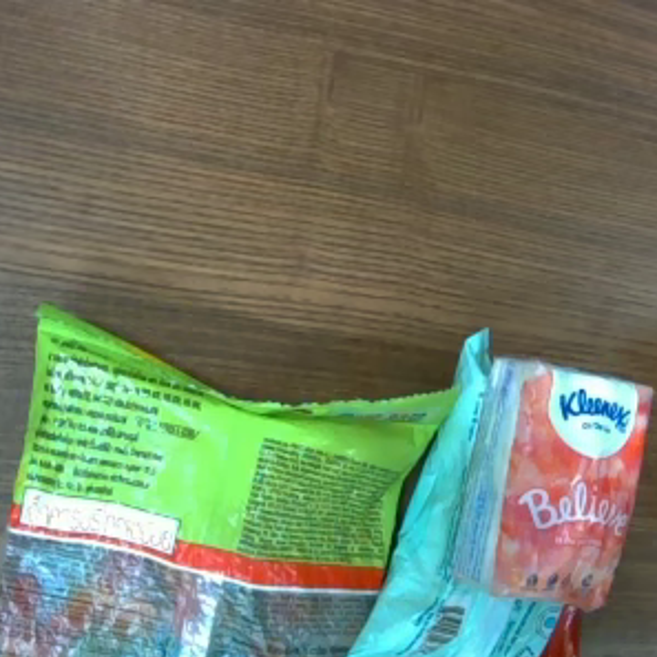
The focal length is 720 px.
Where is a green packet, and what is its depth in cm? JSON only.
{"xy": [197, 538], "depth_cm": 23.1}
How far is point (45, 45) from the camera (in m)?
0.238
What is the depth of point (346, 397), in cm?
27.1
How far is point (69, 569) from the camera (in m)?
0.230
